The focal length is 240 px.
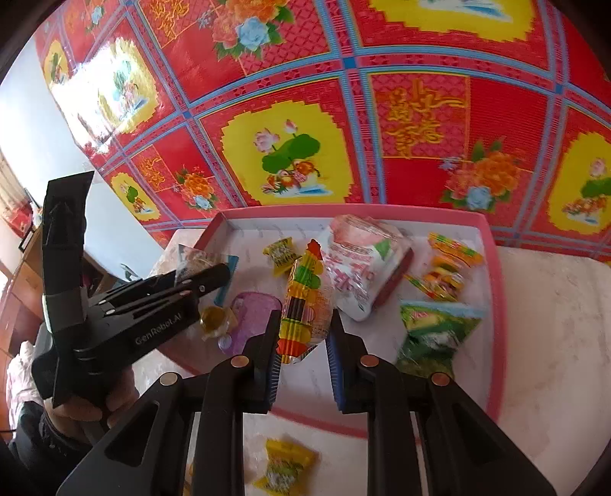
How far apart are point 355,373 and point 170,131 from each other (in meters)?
0.253

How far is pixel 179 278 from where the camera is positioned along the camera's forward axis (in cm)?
17.3

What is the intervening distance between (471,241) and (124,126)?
38.1 centimetres

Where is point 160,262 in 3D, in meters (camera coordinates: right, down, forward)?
(-0.210, 0.010, 0.294)

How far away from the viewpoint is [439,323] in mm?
118

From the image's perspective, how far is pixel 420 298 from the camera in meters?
0.150

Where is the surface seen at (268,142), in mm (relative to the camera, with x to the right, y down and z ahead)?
(-31, -94, 177)

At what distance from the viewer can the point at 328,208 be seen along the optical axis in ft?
0.707

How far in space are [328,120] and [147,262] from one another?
0.714m

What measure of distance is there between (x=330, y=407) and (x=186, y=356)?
14.2 centimetres

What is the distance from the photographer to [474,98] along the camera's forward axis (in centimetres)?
9.3

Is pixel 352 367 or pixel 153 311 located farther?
pixel 153 311

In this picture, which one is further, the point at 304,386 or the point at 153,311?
the point at 304,386

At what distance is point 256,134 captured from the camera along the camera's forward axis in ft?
0.564

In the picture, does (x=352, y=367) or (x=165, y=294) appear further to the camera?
(x=165, y=294)

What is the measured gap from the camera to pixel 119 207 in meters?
0.366

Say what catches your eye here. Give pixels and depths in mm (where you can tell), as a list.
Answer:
- yellow candy (280, 253): 209 mm
- pink-rimmed box (496, 305): 119 mm
- table (553, 343)
- green packet (435, 336): 114 mm
- striped packet (446, 271): 149 mm

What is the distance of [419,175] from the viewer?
0.518 ft
